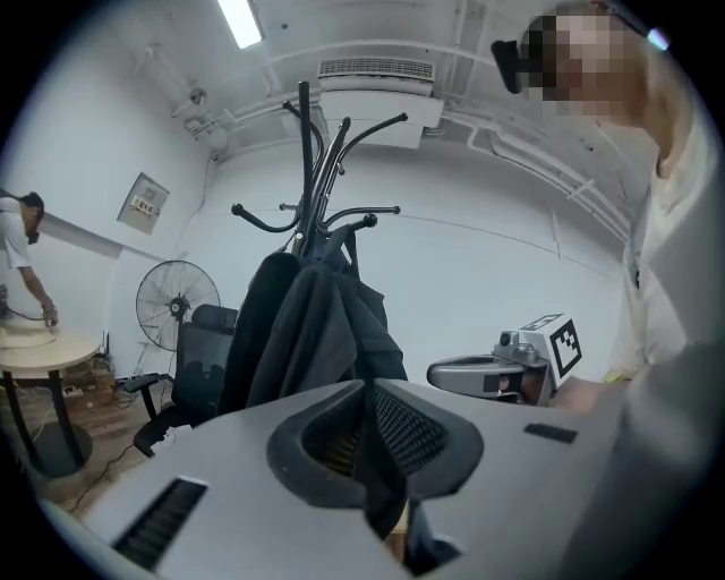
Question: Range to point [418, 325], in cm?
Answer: 122.4 cm

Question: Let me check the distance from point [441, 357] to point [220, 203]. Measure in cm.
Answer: 281.0 cm

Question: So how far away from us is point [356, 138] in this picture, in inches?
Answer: 12.4 in

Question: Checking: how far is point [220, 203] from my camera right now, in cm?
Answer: 155.9 cm

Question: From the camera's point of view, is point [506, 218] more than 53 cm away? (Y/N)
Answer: Y

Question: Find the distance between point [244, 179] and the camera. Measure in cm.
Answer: 157.1 cm

